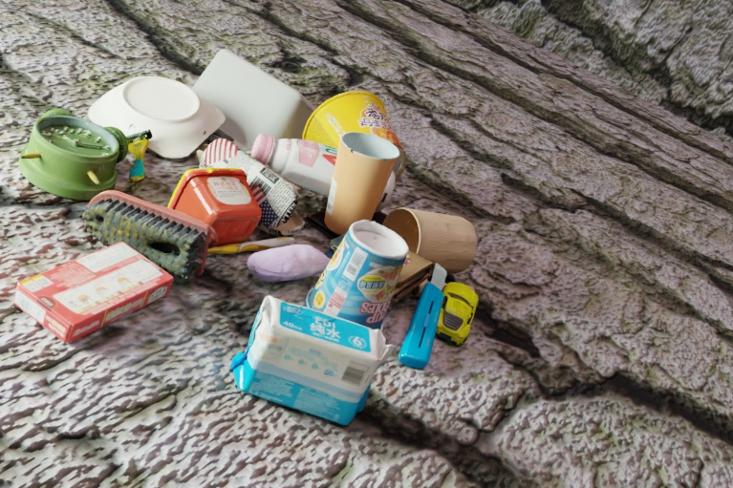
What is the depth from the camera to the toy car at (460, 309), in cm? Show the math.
Edge pixels: (464, 283), (447, 341)
Real size across the line of sight ≈ 7.4 cm
Apparent size = √((464 − 447)² + (341 − 283)²) = 60 px
Focal length ≈ 880 px
Distance from the camera = focal length × real size / apparent size = 880 × 7.4 / 60 = 108.5 cm
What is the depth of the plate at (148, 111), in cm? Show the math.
Edge pixels: (88, 110), (224, 120)
Real size across the line of sight ≈ 19.4 cm
Apparent size = √((224 − 88)² + (120 − 110)²) = 136 px
Distance from the camera = focal length × real size / apparent size = 880 × 19.4 / 136 = 125.5 cm
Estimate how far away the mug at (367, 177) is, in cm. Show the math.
Edge pixels: (369, 133), (340, 234)
Real size across the line of sight ≈ 13.7 cm
Apparent size = √((369 − 340)² + (234 − 133)²) = 105 px
Distance from the camera = focal length × real size / apparent size = 880 × 13.7 / 105 = 114.8 cm
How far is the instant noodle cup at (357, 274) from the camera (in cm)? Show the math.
Edge pixels: (376, 222), (341, 318)
Real size across the line of sight ≈ 11.6 cm
Apparent size = √((376 − 341)² + (318 − 222)²) = 102 px
Distance from the camera = focal length × real size / apparent size = 880 × 11.6 / 102 = 100.1 cm
